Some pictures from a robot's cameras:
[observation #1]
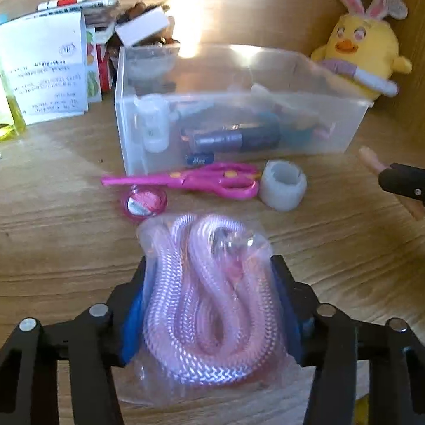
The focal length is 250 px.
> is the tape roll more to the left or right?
Right.
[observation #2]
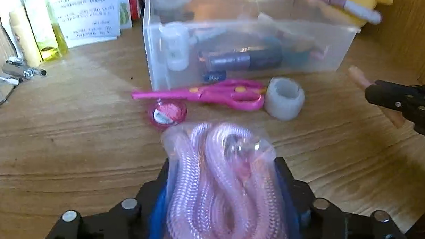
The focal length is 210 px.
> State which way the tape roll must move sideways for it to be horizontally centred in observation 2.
Left.
